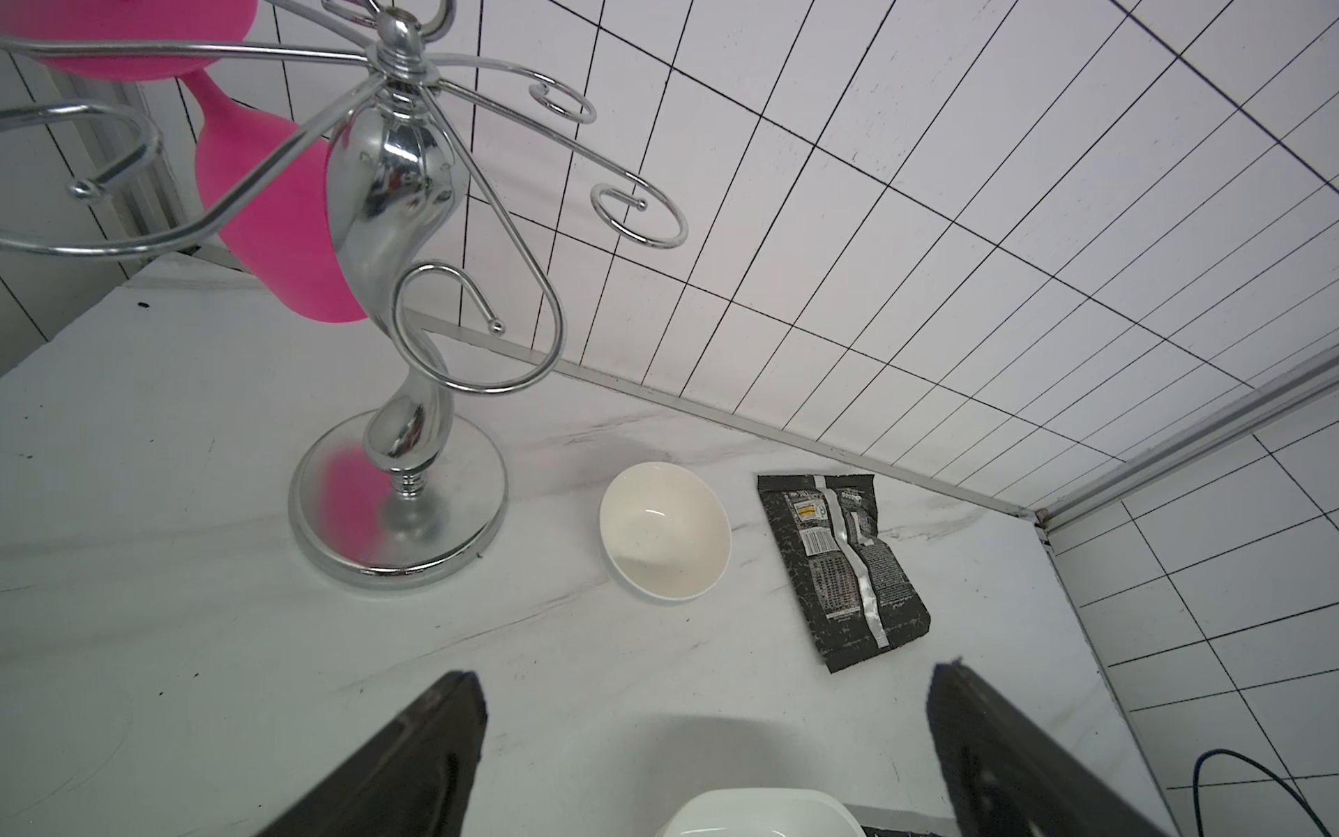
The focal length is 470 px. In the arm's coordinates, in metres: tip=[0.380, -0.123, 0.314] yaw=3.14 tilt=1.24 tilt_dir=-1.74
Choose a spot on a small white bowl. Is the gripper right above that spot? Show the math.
Small white bowl: pixel (662, 515)
Spot straight below the gripper: (494, 810)
Error right in the image ≈ 0.096 m
Error up in the image ≈ 0.208 m
Image right, in the arm's axes = (cos(yaw), sin(yaw)) = (cos(3.14), sin(3.14)) = (-1.000, 0.002)
Image up, in the arm's axes = (-sin(yaw), cos(yaw)) = (-0.002, -1.000)
Move = error right · image right + error up · image up = 0.096 · (-1.000, 0.002) + 0.208 · (-0.002, -1.000) = (-0.096, -0.208) m
New position = tip + move = (0.380, -0.123) + (-0.096, -0.208) = (0.284, -0.331) m
Distance to move = √((-0.096)² + (-0.208)²) = 0.229 m
Lined up (within 0.02 m)? 0.229 ≥ 0.02, so no
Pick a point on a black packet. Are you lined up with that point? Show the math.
Black packet: pixel (853, 608)
Spot straight below the gripper: (494, 810)
Error right in the image ≈ 0.314 m
Error up in the image ≈ 0.162 m
Image right, in the arm's axes = (cos(yaw), sin(yaw)) = (cos(3.14), sin(3.14)) = (-1.000, 0.002)
Image up, in the arm's axes = (-sin(yaw), cos(yaw)) = (-0.002, -1.000)
Move = error right · image right + error up · image up = 0.314 · (-1.000, 0.002) + 0.162 · (-0.002, -1.000) = (-0.314, -0.161) m
New position = tip + move = (0.380, -0.123) + (-0.314, -0.161) = (0.066, -0.284) m
Distance to move = √((-0.314)² + (-0.161)²) = 0.353 m
Lined up (within 0.02 m)? 0.353 ≥ 0.02, so no
